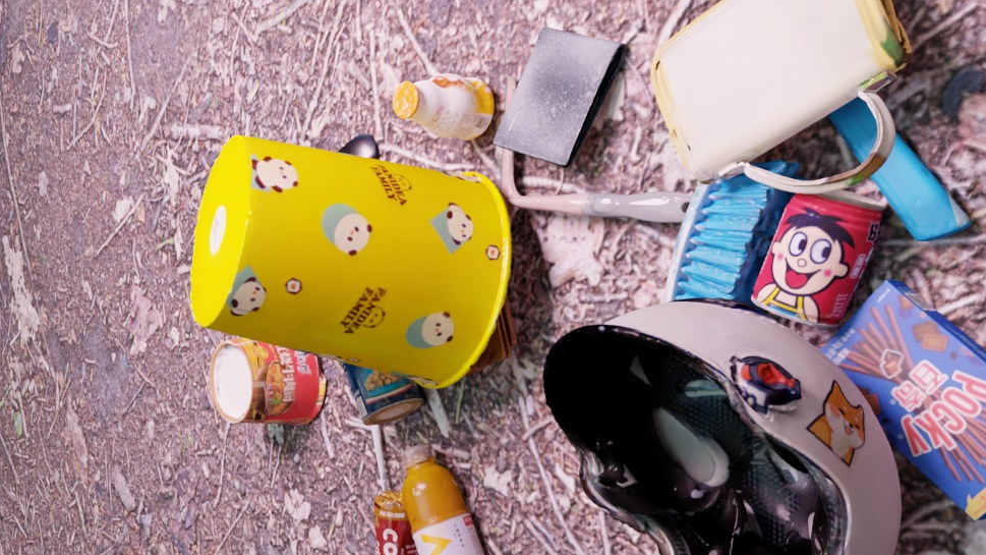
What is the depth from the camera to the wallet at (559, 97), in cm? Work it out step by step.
Edge pixels: (586, 36), (532, 157)
True size across the view ≈ 12.4 cm
Size in pixels = √((586 - 532)² + (157 - 36)²) = 133 px
Focal length ≈ 930 px
Depth = focal length · true size / size in pixels = 930 · 12.4 / 133 = 86.7 cm
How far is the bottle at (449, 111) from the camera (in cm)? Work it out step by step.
Edge pixels: (392, 100), (494, 110)
True size across the view ≈ 10.3 cm
Size in pixels = √((494 - 392)² + (110 - 100)²) = 102 px
Depth = focal length · true size / size in pixels = 930 · 10.3 / 102 = 93.9 cm
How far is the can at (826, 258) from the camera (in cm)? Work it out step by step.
Edge pixels: (844, 191), (793, 319)
True size across the view ≈ 10.2 cm
Size in pixels = √((844 - 793)² + (319 - 191)²) = 138 px
Depth = focal length · true size / size in pixels = 930 · 10.2 / 138 = 68.7 cm
